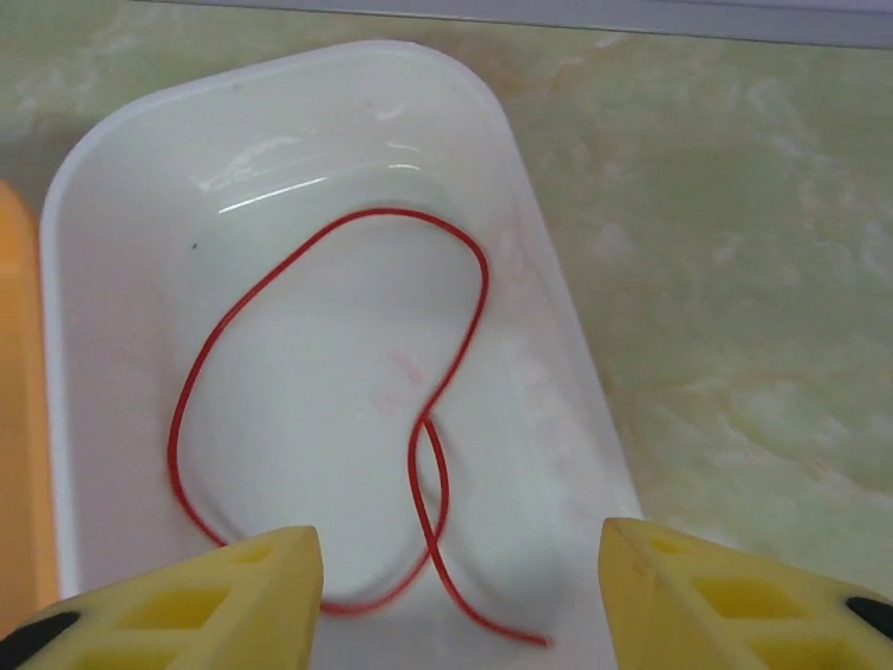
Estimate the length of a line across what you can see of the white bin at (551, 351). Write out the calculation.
Real size: about 16.7 cm
Edges: (49, 379), (588, 350)
Size in the image = sqrt((588 - 49)^2 + (379 - 350)^2) = 540 px
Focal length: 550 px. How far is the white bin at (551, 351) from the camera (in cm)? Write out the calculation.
Distance from the camera = focal length * real size / size in the image = 550 * 16.7 / 540 = 17.0 cm
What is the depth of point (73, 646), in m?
0.058
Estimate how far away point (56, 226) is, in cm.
18.3
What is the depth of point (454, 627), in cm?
20.0
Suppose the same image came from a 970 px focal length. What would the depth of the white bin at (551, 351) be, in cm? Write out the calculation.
Distance from the camera = focal length * real size / size in the image = 970 * 16.7 / 540 = 30.0 cm
